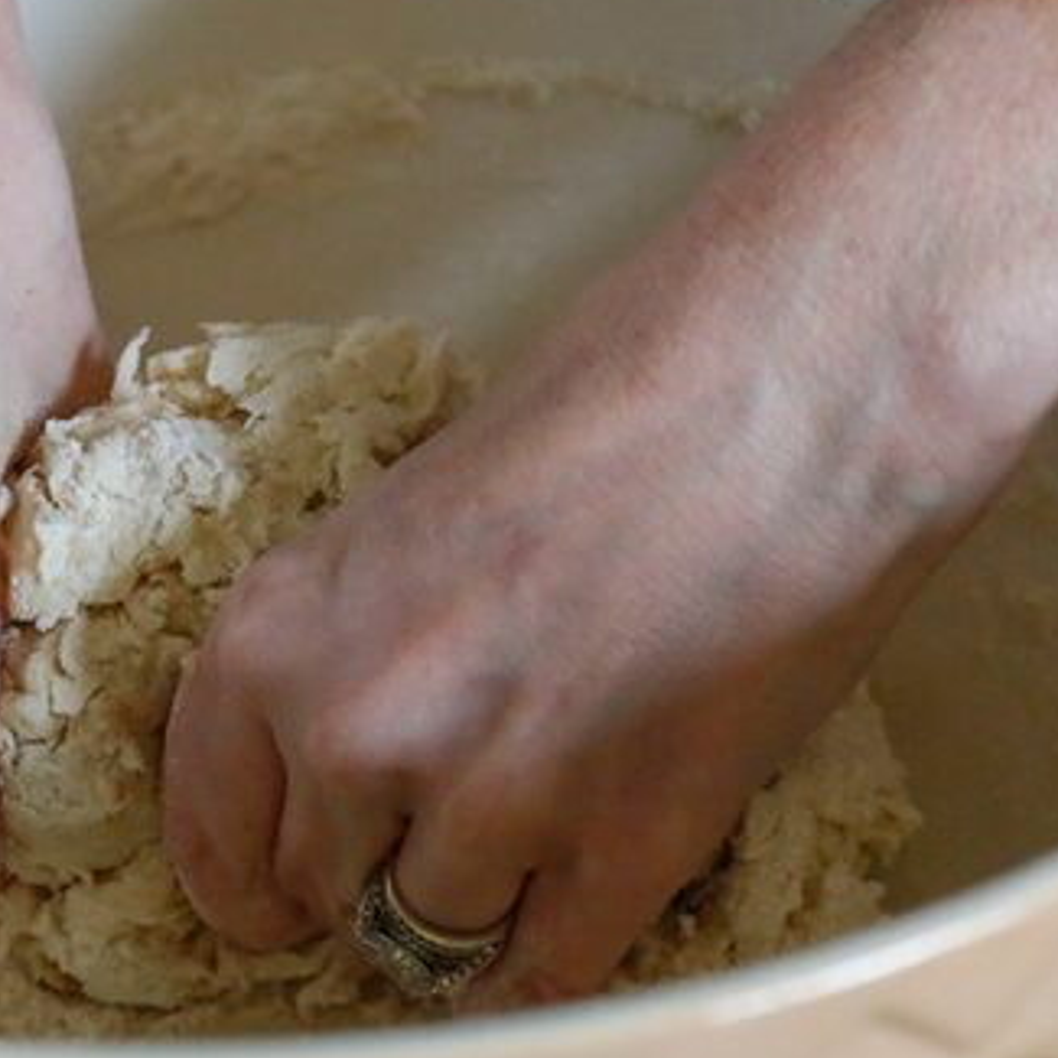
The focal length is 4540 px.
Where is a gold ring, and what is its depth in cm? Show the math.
Position in the image: (421, 942)
Edges: (356, 916), (486, 968)
Size in pixels = sqrt((486 - 356)^2 + (968 - 916)^2) = 140 px
Real size: about 1.9 cm
Depth = focal length * real size / size in pixels = 4540 * 1.9 / 140 = 61.6 cm
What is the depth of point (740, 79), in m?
0.700
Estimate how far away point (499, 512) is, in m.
0.571
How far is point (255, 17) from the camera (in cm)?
72.3
